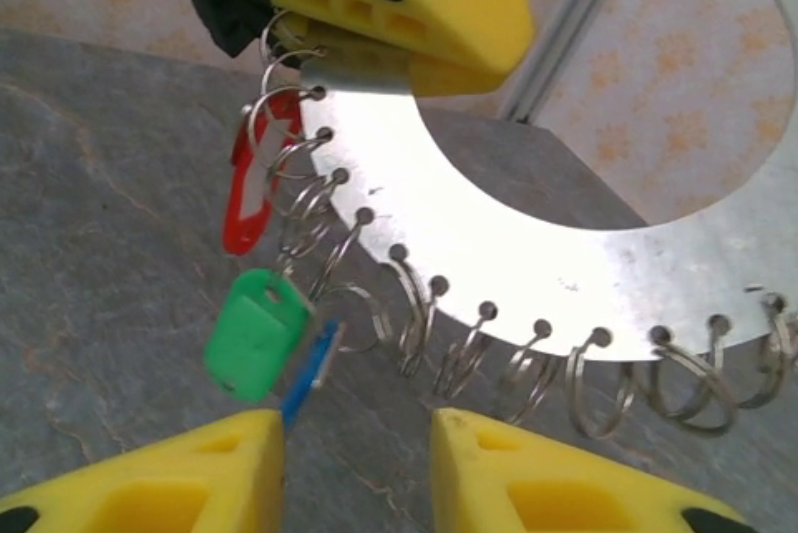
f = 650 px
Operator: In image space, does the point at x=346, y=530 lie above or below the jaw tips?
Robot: below
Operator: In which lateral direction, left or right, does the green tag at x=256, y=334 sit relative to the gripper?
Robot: left
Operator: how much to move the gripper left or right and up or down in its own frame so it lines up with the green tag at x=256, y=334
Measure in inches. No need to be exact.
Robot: 1 left, then 1 down
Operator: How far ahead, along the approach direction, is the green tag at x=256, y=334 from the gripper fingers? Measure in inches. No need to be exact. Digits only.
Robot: 2
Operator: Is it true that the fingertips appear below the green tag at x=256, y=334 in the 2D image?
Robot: yes
